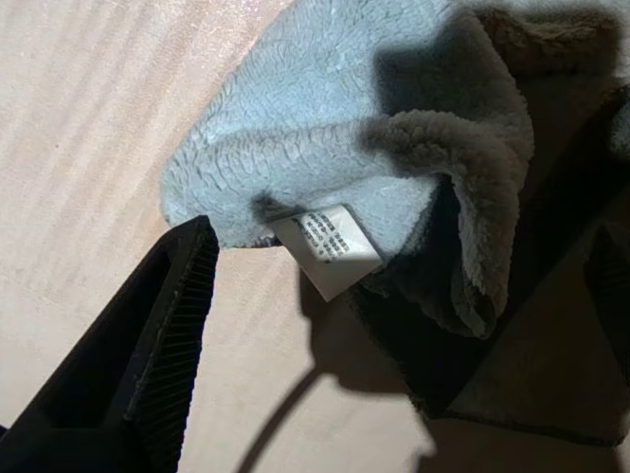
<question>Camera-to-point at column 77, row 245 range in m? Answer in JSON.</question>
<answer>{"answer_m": 0.244}</answer>
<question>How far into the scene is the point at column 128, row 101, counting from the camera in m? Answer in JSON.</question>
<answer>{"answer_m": 0.227}</answer>
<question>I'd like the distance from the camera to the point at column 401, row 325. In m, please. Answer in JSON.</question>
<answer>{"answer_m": 0.224}</answer>
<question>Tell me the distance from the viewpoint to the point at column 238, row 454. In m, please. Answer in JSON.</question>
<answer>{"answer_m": 0.256}</answer>
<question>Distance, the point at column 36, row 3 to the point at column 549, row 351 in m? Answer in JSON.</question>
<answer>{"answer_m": 0.222}</answer>
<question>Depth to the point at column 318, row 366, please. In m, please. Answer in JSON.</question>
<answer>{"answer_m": 0.240}</answer>
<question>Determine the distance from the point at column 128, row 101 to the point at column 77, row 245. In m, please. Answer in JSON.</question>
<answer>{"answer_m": 0.060}</answer>
